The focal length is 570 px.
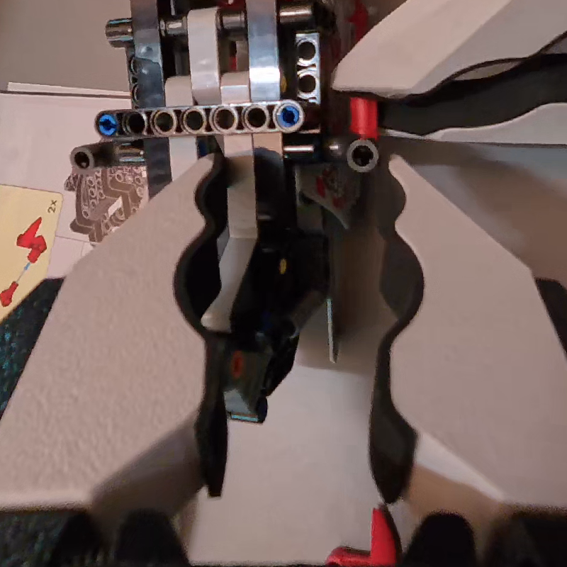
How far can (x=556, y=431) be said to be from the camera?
0.236 feet

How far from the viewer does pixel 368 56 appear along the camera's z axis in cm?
13.2

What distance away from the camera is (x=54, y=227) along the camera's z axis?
0.810 ft

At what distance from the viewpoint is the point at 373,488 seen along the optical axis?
0.199 metres

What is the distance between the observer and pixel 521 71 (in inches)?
5.33

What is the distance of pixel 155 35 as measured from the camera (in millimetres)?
139

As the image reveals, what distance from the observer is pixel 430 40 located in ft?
0.392

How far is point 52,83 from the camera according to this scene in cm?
25.0
